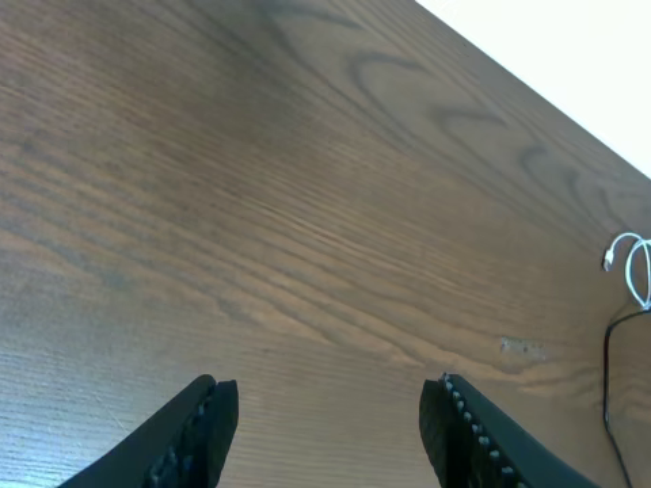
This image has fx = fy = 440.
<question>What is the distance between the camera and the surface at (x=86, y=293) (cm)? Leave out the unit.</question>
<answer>28.7</answer>
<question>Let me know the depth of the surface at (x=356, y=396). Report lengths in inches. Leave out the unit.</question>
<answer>15.0</answer>
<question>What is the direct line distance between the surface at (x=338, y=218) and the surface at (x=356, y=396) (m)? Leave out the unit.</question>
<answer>0.155</answer>
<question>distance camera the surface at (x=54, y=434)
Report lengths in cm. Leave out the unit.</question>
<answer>27.4</answer>
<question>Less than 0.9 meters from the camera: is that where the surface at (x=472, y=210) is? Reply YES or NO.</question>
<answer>YES</answer>
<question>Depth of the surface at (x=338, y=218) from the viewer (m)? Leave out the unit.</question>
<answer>0.384</answer>
